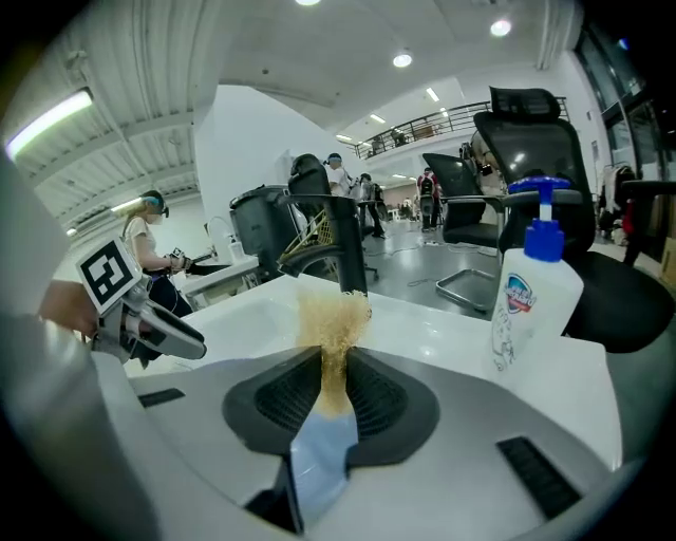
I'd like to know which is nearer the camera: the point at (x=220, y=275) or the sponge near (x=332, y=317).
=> The sponge near (x=332, y=317), it seems.
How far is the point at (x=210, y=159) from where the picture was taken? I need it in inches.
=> It's about 48.4 in away.
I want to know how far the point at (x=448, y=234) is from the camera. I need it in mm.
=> The depth is 845 mm.
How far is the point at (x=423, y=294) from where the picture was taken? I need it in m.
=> 1.060 m, roughly.
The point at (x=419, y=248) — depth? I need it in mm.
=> I'd estimate 2028 mm.
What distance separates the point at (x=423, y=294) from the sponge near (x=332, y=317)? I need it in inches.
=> It's about 45.2 in.
